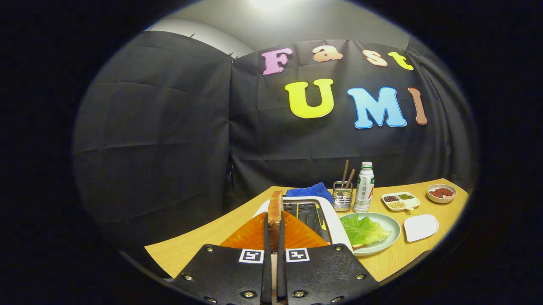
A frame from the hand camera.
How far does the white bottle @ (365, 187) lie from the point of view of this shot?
37.2 cm.
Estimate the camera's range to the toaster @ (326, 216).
16.6 cm.
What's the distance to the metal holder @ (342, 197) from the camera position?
44.7 cm.
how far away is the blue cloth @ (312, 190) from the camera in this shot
50.7 cm.
